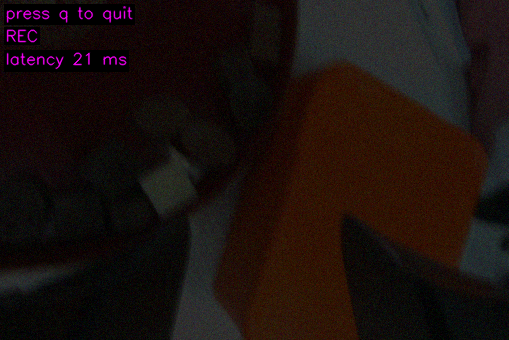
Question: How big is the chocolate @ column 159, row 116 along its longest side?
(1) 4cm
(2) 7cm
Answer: 1

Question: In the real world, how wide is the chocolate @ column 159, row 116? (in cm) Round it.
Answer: 2cm

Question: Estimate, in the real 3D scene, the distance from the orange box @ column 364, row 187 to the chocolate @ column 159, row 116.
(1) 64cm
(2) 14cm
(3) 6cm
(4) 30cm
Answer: 2

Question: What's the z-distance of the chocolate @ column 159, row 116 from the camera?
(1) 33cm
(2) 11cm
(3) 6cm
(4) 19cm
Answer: 4

